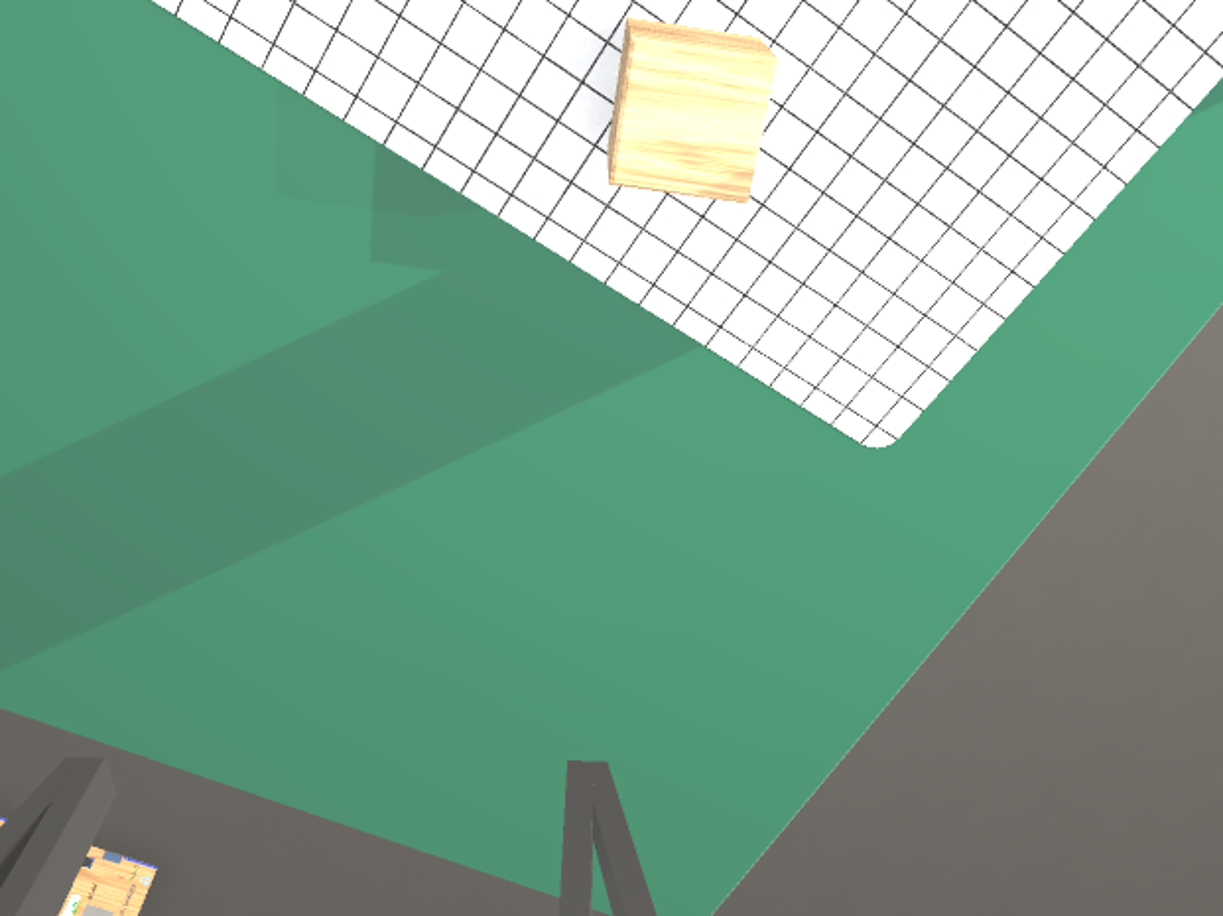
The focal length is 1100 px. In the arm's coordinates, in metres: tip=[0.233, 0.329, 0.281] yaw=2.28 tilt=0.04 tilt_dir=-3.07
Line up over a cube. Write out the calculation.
Cube: at (690, 111)
Going straight down, the gripper lands at: (509, 135)
Gap right in the picture ≈ 0.051 m
Gap up in the picture ≈ 0.015 m
Picture right, in the arm's axes = (cos(yaw), sin(yaw)) = (cos(2.28), sin(2.28)) = (-0.651, 0.759)
Picture up, in the arm's axes = (-sin(yaw), cos(yaw)) = (-0.759, -0.651)
Move = gap right · picture right + gap up · picture up = 0.051 · (-0.651, 0.759) + 0.015 · (-0.759, -0.651) = (-0.045, 0.029) m
Goal = tip + move = (0.233, 0.329) + (-0.045, 0.029) = (0.188, 0.358) m
Distance to move = √((-0.045)² + 0.029²) = 0.054 m
Lined up to begin with (within 0.02 m)? 0.054 ≥ 0.02, so no
